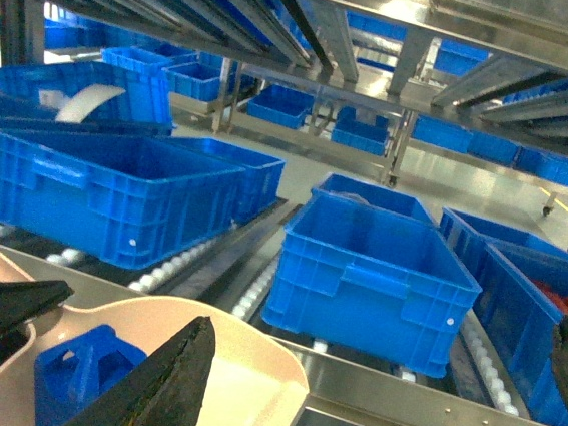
the blue bin near [58, 381] forward distance from tips along the gripper's axis: 0.059 m
claw alignment to the blue bin near [58, 381]: left by 0.153 m, down by 0.109 m
tool-frame move to the pale beige plastic tray near [256, 386]: left by 0.069 m, down by 0.206 m, forward by 0.130 m
